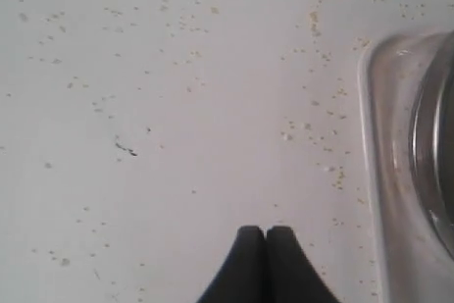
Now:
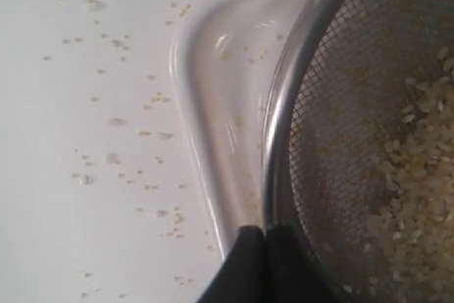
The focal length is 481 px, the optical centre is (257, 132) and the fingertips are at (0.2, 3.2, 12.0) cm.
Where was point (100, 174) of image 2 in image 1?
[298, 135]
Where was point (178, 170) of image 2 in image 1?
[346, 141]
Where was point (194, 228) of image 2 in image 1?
[350, 184]
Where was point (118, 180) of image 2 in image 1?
[307, 141]
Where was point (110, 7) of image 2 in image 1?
[323, 35]
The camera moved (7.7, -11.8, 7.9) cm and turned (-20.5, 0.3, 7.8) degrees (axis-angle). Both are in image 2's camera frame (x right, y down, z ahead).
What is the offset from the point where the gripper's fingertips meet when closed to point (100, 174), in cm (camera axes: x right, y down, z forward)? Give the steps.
In image 1: (298, 135)
Lens distortion: small
Without the rotation = (298, 135) rotated by (20.5, -0.3, -7.8) degrees = (286, -50)
Parallax in y = -50 − 174 = -224 px
Pixels from centre = -50 − 132 = -182 px
Depth = (focal length × move down − pixels from centre × move ahead) / parallax = (481 × (-11.8) − (-182) × 7.9) / (-224) = (-5675.8 − (-1437.8)) / (-224) = -4238 / (-224) = 18.9 cm
Right of the camera = (x − centre x) × depth / focal length = (100 − 257) × 18.9 / 481 = -6.2 cm
Down from the camera = (y − centre y) × depth / focal length = (174 − 132) × 18.9 / 481 = 1.7 cm
Offset = (right, down, depth) − fingertips = (-6.2, 1.7, 18.9) − (0.2, 3.2, 12.0) = (-6.4, -1.5, 6.9) cm
Between the fingers? no
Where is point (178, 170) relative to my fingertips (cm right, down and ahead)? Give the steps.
In image 1: (346, 141)
Lens distortion: small
Without the rotation = (346, 141) rotated by (20.5, -0.3, -7.8) degrees = (337, -50)
Parallax in y = -50 − 170 = -220 px
Pixels from centre = -50 − 132 = -182 px
Depth = (focal length × move down − pixels from centre × move ahead) / parallax = (481 × (-11.8) − (-182) × 7.9) / (-220) = (-5675.8 − (-1437.8)) / (-220) = -4238 / (-220) = 19.3 cm
Right of the camera = (x − centre x) × depth / focal length = (178 − 257) × 19.3 / 481 = -3.2 cm
Down from the camera = (y − centre y) × depth / focal length = (170 − 132) × 19.3 / 481 = 1.5 cm
Offset = (right, down, depth) − fingertips = (-3.2, 1.5, 19.3) − (0.2, 3.2, 12.0) = (-3.4, -1.7, 7.3) cm
Between the fingers? no
